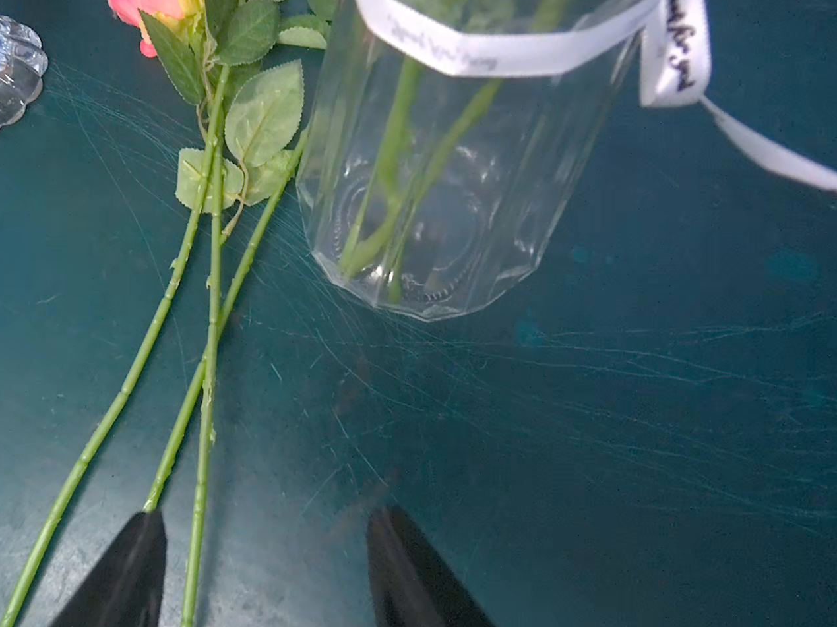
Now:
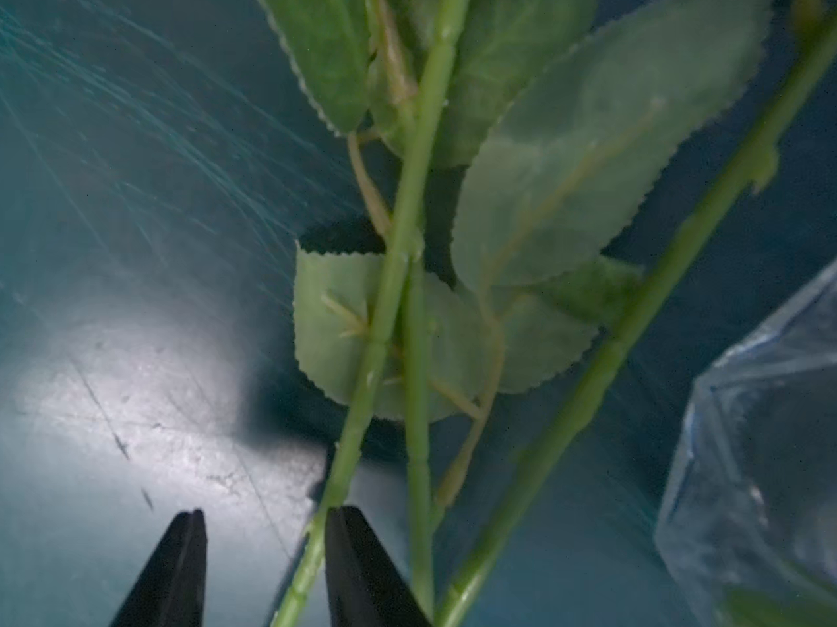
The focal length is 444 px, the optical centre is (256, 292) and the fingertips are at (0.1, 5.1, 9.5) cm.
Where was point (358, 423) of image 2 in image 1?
[195, 214]
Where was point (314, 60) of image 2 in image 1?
[185, 91]
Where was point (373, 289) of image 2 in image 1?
[203, 160]
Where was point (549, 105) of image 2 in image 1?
[247, 92]
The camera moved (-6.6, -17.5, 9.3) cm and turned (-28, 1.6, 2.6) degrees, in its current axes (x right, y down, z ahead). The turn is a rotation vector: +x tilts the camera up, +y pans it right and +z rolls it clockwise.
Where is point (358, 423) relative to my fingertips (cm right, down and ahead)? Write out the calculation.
Same point in image 1: (195, 214)
Lens distortion: small
With the camera's turn undone = (195, 214) rotated by (28, -1.6, -2.6) degrees = (155, -51)
Disparity in y = -51 − 423 = -474 px
Pixels from centre = -51 − 292 = -343 px
Depth = (focal length × move down − pixels from centre × move ahead) / disparity = (444 × (-17.5) − (-343) × 9.3) / (-474) = (-7770 − (-3189.9)) / (-474) = -4580.1 / (-474) = 9.7 cm
Right of the camera ≈ 2.2 cm
Down from the camera ≈ 2.7 cm
Offset = (right, down, depth) − fingertips = (2.2, 2.7, 9.7) − (0.1, 5.1, 9.5) = (2.1, -2.4, 0.2) cm
Between the fingers? no
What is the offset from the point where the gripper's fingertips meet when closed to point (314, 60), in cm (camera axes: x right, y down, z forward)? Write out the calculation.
Same point in image 1: (185, 91)
Lens distortion: small, but non-square pixels can throw off triangulation
Depth by eye ≈ 7.9 cm
Right of the camera ≈ 1.0 cm
Down from the camera ≈ -3.8 cm
Offset = (right, down, depth) − fingertips = (1.0, -3.8, 7.9) − (0.1, 5.1, 9.5) = (0.9, -8.9, -1.6) cm
Between the fingers? no
